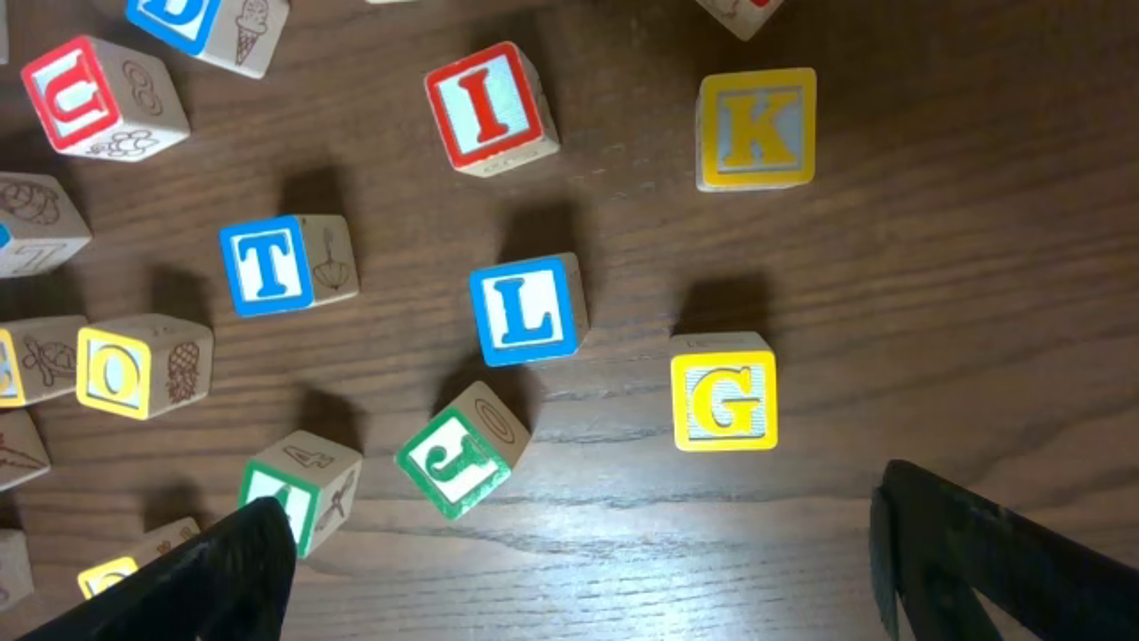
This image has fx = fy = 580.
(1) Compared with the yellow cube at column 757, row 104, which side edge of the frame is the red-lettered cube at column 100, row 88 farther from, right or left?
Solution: right
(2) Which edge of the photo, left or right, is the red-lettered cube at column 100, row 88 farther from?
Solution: right
